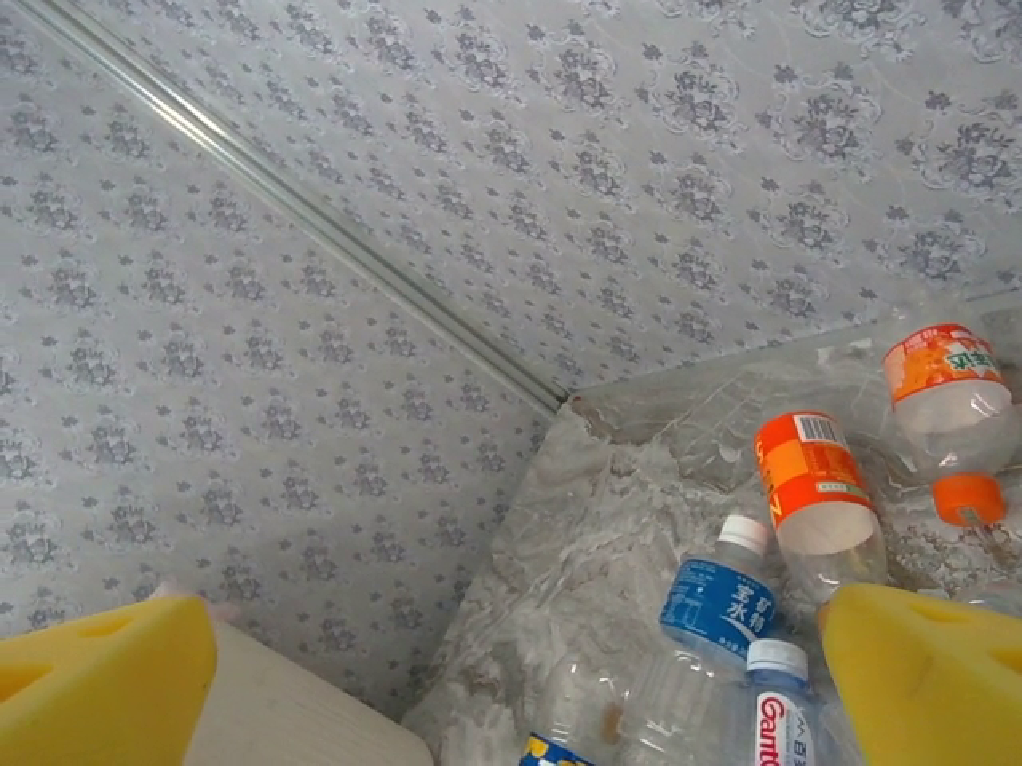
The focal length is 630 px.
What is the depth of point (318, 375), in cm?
77.6
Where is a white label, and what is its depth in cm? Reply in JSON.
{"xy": [783, 726], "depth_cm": 31.1}
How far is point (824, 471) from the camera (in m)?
0.38
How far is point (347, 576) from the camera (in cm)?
75.8
